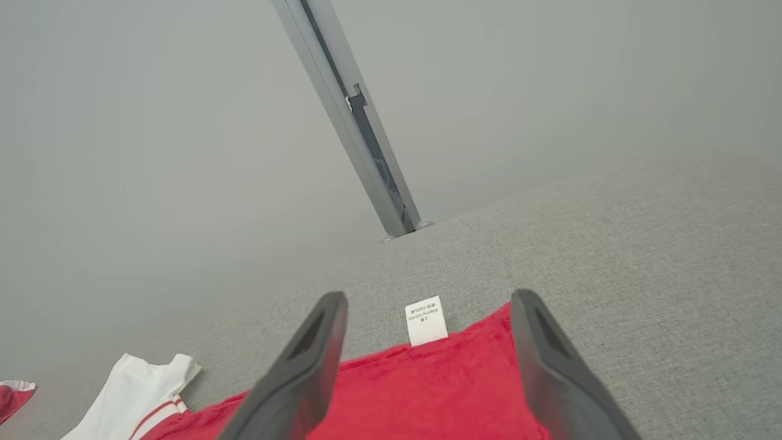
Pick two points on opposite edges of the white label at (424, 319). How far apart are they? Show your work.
Real span ≈ 2.8 cm
Edges: (420, 301), (430, 341)
Span in pixels = √((430 − 420)² + (341 − 301)²) = 41 px
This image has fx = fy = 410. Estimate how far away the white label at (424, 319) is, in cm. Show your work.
Distance from the camera = focal length × real span ÷ span in pixels = 410 × 2.8 ÷ 41 = 28.0 cm
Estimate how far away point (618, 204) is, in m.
0.349
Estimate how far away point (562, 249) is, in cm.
31.8
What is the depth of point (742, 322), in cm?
21.7
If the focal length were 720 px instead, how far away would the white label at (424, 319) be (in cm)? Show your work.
Distance from the camera = focal length × real span ÷ span in pixels = 720 × 2.8 ÷ 41 = 49.2 cm
